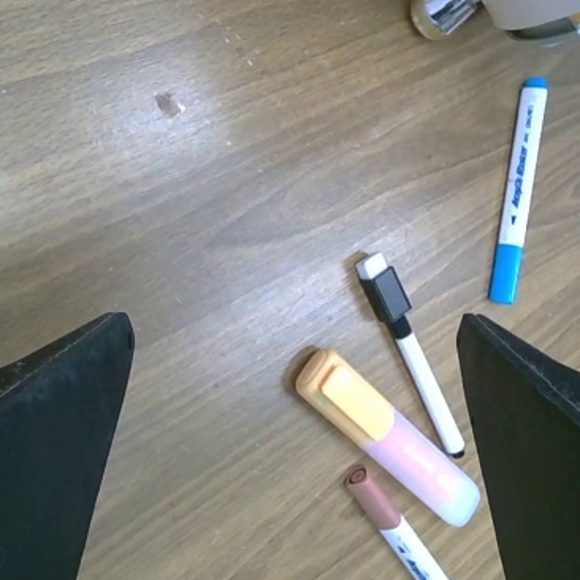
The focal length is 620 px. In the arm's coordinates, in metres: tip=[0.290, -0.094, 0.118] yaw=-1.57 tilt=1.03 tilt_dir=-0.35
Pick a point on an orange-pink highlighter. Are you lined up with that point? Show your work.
Orange-pink highlighter: pixel (387, 438)
Where the gripper would land if lowered vertically: (170, 313)
Error right in the picture ≈ 0.092 m
Error up in the picture ≈ -0.055 m
Picture right, in the arm's axes = (cos(yaw), sin(yaw)) = (cos(-1.57), sin(-1.57)) = (0.001, -1.000)
Picture up, in the arm's axes = (-sin(yaw), cos(yaw)) = (1.000, 0.001)
Move = error right × picture right + error up × picture up = 0.092 × (0.001, -1.000) + (-0.055) × (1.000, 0.001) = (-0.055, -0.092) m
Goal = tip + move = (0.290, -0.094) + (-0.055, -0.092) = (0.235, -0.186) m
Distance to move = √((-0.055)² + (-0.092)²) = 0.107 m
Lined up (within 0.02 m)? 0.107 ≥ 0.02, so no
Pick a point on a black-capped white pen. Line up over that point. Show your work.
Black-capped white pen: pixel (411, 351)
Where the gripper would land if lowered vertically: (170, 313)
Error right in the picture ≈ 0.110 m
Error up in the picture ≈ -0.019 m
Picture right, in the arm's axes = (cos(yaw), sin(yaw)) = (cos(-1.57), sin(-1.57)) = (0.001, -1.000)
Picture up, in the arm's axes = (-sin(yaw), cos(yaw)) = (1.000, 0.001)
Move = error right × picture right + error up × picture up = 0.110 × (0.001, -1.000) + (-0.019) × (1.000, 0.001) = (-0.019, -0.110) m
Goal = tip + move = (0.290, -0.094) + (-0.019, -0.110) = (0.271, -0.204) m
Distance to move = √((-0.019)² + (-0.110)²) = 0.112 m
Already lined up (within 0.02 m)? 0.112 ≥ 0.02, so no
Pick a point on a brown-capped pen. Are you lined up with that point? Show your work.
Brown-capped pen: pixel (404, 536)
Where the gripper would land if lowered vertically: (170, 313)
Error right in the picture ≈ 0.108 m
Error up in the picture ≈ -0.104 m
Picture right, in the arm's axes = (cos(yaw), sin(yaw)) = (cos(-1.57), sin(-1.57)) = (0.001, -1.000)
Picture up, in the arm's axes = (-sin(yaw), cos(yaw)) = (1.000, 0.001)
Move = error right × picture right + error up × picture up = 0.108 × (0.001, -1.000) + (-0.104) × (1.000, 0.001) = (-0.104, -0.108) m
Goal = tip + move = (0.290, -0.094) + (-0.104, -0.108) = (0.186, -0.202) m
Distance to move = √((-0.104)² + (-0.108)²) = 0.150 m
Lined up (within 0.02 m)? 0.150 ≥ 0.02, so no
